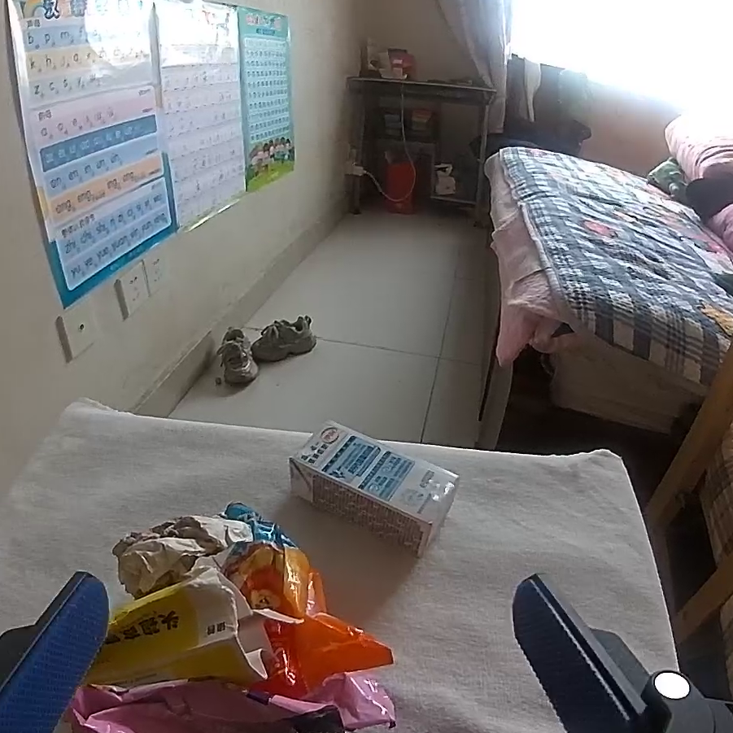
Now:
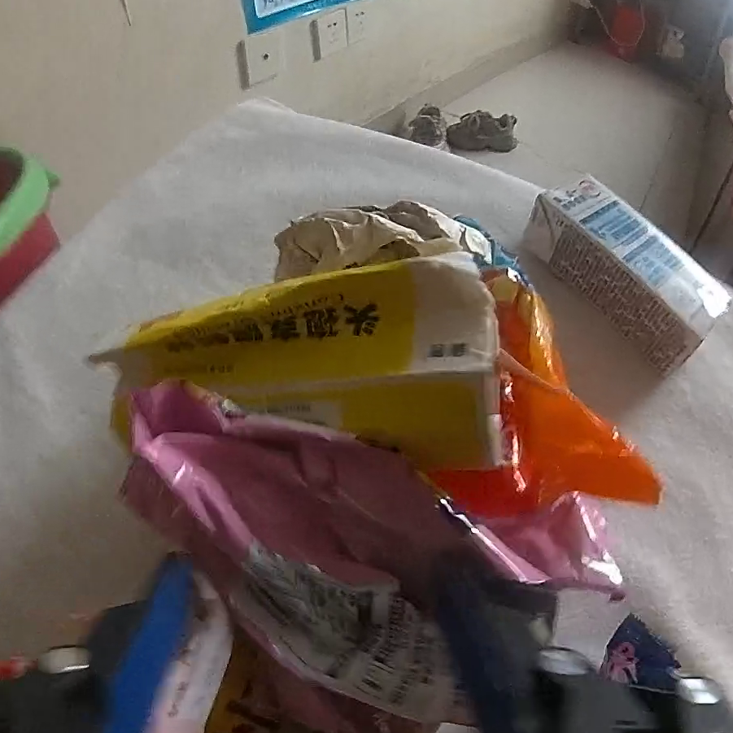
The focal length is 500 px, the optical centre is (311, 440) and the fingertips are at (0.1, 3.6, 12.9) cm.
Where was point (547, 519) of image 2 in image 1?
[328, 691]
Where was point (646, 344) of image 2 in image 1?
[396, 539]
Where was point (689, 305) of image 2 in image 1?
[417, 501]
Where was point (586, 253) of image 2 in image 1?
[333, 491]
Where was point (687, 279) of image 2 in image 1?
[415, 479]
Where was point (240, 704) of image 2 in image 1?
out of view
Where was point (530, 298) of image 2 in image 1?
[283, 556]
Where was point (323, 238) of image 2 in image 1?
[138, 564]
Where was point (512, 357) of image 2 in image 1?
[268, 607]
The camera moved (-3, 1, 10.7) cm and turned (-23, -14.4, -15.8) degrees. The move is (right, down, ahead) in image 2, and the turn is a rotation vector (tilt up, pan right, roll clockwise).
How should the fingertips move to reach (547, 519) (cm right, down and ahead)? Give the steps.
In image 1: (328, 691)
Lens distortion: too large to triangulate
Depth by eye ≈ 14.7 cm
Right of the camera ≈ 7.6 cm
Down from the camera ≈ 2.5 cm
From the fingertips = (right, down, depth) - fingertips = (7.6, 2.5, 14.7) - (0.1, 3.6, 12.9) = (7.5, -1.1, 1.8) cm
Would closing now pinch that exact spot? no
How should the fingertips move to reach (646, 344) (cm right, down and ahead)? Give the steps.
In image 1: (396, 539)
Lens distortion: too large to triangulate
Depth by eye ≈ 20.6 cm
Right of the camera ≈ 16.8 cm
Down from the camera ≈ -4.8 cm
From the fingertips = (right, down, depth) - fingertips = (16.8, -4.8, 20.6) - (0.1, 3.6, 12.9) = (16.7, -8.4, 7.7) cm
Would closing now pinch that exact spot? no
